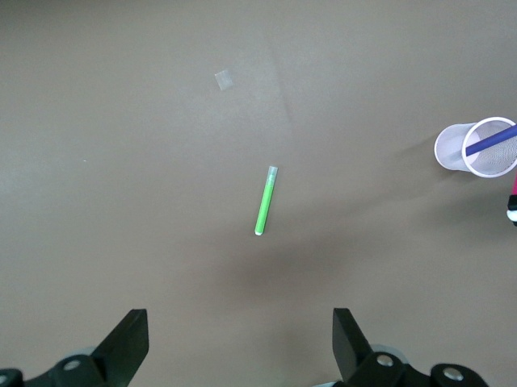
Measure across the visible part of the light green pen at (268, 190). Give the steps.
Physical size ≈ 13.1 cm
Endpoints: (258, 235), (274, 166)
Size in the image = sqrt((274 - 258)^2 + (235 - 166)^2) = 71 px
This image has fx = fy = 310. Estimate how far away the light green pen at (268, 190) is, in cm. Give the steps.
Depth = focal length * physical size / size in the image = 310 * 13.1 / 71 = 57.2 cm
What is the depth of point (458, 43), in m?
0.527
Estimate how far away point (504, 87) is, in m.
0.536
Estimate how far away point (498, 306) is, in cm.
60.3
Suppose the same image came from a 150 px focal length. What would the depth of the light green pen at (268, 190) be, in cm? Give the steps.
Depth = focal length * physical size / size in the image = 150 * 13.1 / 71 = 27.7 cm
